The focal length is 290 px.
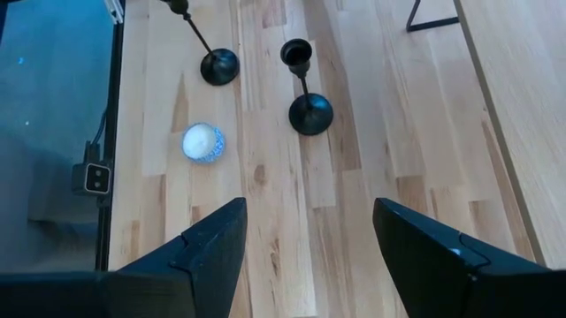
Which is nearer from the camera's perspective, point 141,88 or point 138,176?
point 138,176

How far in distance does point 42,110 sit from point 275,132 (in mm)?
450

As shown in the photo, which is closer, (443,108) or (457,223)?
(457,223)

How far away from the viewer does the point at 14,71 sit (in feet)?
1.853

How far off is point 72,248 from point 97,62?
1.116ft

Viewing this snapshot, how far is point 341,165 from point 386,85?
14.8 centimetres

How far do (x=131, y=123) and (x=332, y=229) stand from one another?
385 mm

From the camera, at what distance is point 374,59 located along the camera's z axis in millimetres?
463

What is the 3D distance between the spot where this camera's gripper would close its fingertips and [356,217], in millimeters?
319

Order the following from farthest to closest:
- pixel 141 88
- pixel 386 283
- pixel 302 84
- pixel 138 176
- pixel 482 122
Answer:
1. pixel 141 88
2. pixel 138 176
3. pixel 482 122
4. pixel 386 283
5. pixel 302 84

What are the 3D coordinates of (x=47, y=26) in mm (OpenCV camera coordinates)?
(-494, -276, 580)

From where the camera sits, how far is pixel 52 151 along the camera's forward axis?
0.502 m

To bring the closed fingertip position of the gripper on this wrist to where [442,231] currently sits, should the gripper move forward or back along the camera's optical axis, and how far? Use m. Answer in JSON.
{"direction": "back", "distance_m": 0.033}

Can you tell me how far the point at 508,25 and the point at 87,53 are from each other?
2.196ft

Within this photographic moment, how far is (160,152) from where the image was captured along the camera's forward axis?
1.564ft

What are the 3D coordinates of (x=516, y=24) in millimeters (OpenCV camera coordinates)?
(232, -139, 289)

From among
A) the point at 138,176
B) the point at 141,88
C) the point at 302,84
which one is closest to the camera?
the point at 302,84

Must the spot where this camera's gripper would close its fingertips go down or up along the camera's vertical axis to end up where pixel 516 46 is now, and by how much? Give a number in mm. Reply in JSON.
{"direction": "up", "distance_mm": 133}

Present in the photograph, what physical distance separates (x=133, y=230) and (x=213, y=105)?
23.8 centimetres

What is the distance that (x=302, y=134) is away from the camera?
1.472ft

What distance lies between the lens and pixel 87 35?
55.8 cm

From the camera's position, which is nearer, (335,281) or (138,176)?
(335,281)

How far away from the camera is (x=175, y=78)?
508 millimetres

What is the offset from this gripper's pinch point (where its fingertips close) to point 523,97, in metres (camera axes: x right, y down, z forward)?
(0.214, -0.079, 0.162)

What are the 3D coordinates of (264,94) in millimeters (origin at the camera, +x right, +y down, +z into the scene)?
(-39, -109, 475)

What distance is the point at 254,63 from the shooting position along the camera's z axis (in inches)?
19.39

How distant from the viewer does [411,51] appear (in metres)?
0.457
